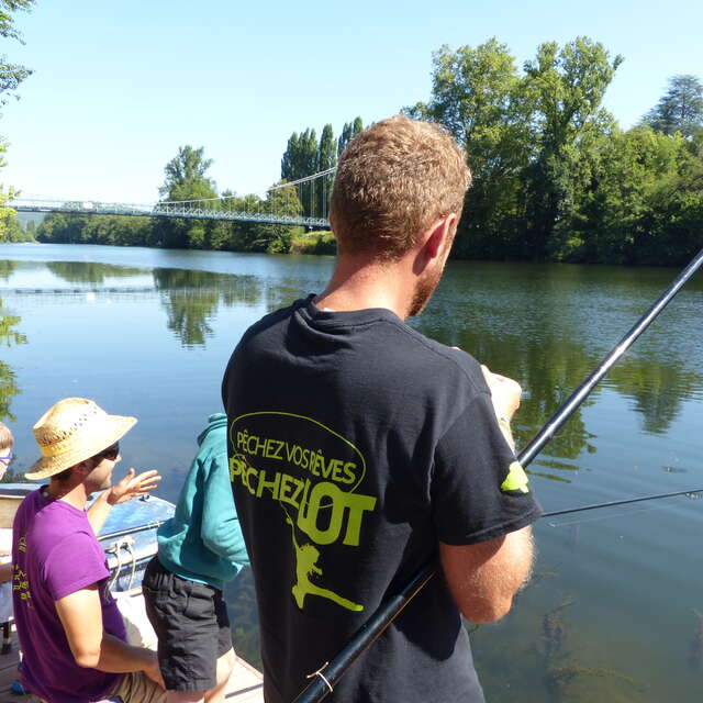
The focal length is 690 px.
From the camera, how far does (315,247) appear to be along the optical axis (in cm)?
7144

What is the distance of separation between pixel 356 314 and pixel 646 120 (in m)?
84.9

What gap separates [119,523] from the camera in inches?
187

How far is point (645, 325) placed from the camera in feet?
5.91

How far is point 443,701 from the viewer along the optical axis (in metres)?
1.28

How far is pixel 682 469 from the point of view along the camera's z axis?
774 centimetres

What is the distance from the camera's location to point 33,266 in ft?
158

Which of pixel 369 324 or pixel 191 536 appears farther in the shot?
pixel 191 536

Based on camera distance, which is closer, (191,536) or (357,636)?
(357,636)

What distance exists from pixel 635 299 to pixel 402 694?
26540 millimetres

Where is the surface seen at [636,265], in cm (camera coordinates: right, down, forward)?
(1912, -578, 4597)

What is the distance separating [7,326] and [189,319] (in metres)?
4.87

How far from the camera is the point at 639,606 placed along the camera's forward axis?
16.8ft

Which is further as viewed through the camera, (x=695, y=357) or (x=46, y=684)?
(x=695, y=357)

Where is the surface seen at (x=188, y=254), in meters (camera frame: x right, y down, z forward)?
(-17.87, -10.65, 75.06)

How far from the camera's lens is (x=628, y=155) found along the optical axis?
49469 millimetres

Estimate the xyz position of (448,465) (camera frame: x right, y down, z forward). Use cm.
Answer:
(16, 18, 111)

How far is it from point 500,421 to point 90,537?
1.51m

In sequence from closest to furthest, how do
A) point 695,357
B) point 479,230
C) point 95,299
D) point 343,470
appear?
1. point 343,470
2. point 695,357
3. point 95,299
4. point 479,230

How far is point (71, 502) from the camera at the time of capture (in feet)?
7.31

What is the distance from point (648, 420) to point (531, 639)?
19.8ft

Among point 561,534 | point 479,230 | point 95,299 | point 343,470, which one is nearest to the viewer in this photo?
point 343,470

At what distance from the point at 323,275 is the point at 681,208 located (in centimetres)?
2421
